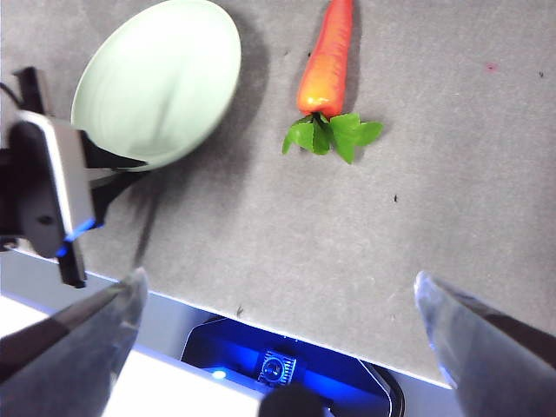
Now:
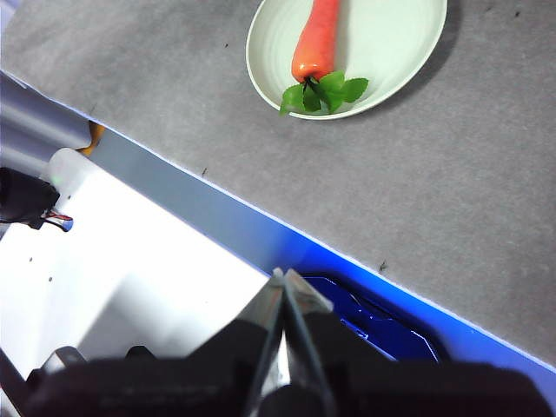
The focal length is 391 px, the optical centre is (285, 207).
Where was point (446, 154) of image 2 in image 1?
[275, 191]
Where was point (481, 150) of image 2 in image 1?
[302, 182]
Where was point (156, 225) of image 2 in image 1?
[11, 322]
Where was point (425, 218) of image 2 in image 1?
[267, 255]
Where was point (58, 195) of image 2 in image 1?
out of view
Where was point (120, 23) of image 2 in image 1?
out of view
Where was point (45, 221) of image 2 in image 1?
out of view
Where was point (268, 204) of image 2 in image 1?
[122, 273]
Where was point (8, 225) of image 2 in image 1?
out of view
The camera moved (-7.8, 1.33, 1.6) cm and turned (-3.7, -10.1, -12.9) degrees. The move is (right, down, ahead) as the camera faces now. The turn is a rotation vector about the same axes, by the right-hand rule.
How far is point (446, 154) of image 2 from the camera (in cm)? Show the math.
Same point in image 1: (275, 191)
Lens distortion: small
With the camera's turn undone = (275, 191) rotated by (3.7, 10.1, 12.9) degrees = (351, 171)
Parallax in x = 351 - 446 = -95 px
Pixels from centre = 351 - 285 = 66 px
Depth = (focal length * move right - pixels from centre * move ahead) / parallax = (391 * (-7.8) - 66 * 1.6) / (-95) = (-3049.8 - 105.6) / (-95) = -3155.4 / (-95) = 33.2 cm
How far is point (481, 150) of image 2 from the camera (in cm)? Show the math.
Same point in image 1: (302, 182)
Lens distortion: small
With the camera's turn undone = (302, 182) rotated by (3.7, 10.1, 12.9) degrees = (380, 168)
Parallax in x = 380 - 481 = -101 px
Pixels from centre = 380 - 285 = 95 px
Depth = (focal length * move right - pixels from centre * move ahead) / parallax = (391 * (-7.8) - 95 * 1.6) / (-101) = (-3049.8 - 152) / (-101) = -3201.8 / (-101) = 31.7 cm
